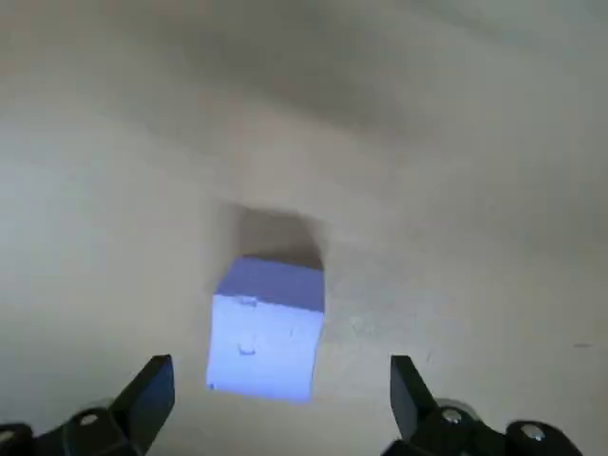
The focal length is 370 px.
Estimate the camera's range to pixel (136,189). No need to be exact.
About 24 centimeters.

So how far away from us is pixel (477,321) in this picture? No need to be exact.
Roughly 25 centimeters from the viewpoint.

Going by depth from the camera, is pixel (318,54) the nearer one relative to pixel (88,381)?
yes

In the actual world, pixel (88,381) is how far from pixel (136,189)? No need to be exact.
Around 16 centimeters.

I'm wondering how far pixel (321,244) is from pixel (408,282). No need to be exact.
approx 6 centimeters

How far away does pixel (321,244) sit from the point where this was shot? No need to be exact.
Looks like 24 centimeters.

